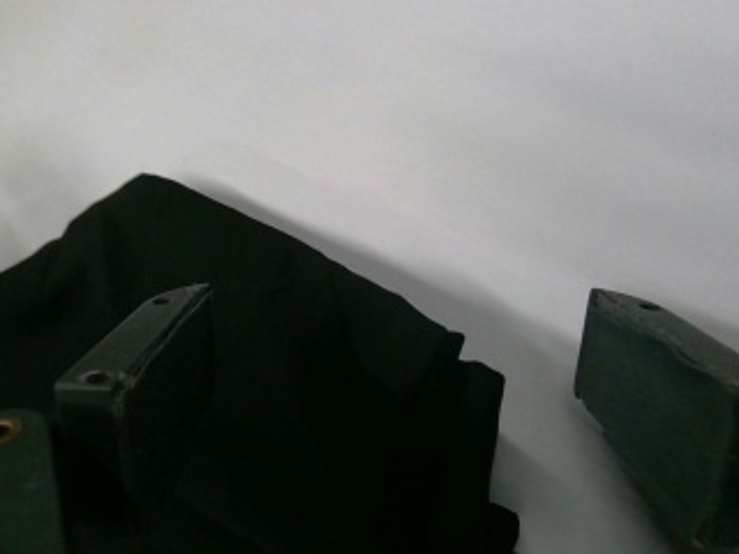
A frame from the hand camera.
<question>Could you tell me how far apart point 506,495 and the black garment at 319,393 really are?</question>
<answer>4.3 cm.</answer>
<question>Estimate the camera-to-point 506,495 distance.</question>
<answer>10.1 cm.</answer>
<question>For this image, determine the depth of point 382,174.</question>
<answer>14.6 cm.</answer>
